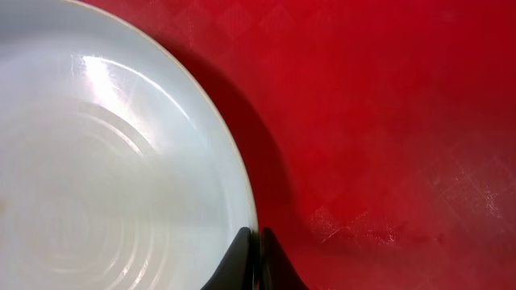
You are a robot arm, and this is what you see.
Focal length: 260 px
Depth-wise, along the approach, the plate at pixel x=113, y=161 lies in front of the fingers by 1.0 inches.
You point straight at the plate at pixel x=113, y=161 after moving 2.4 inches left and 0.7 inches up.
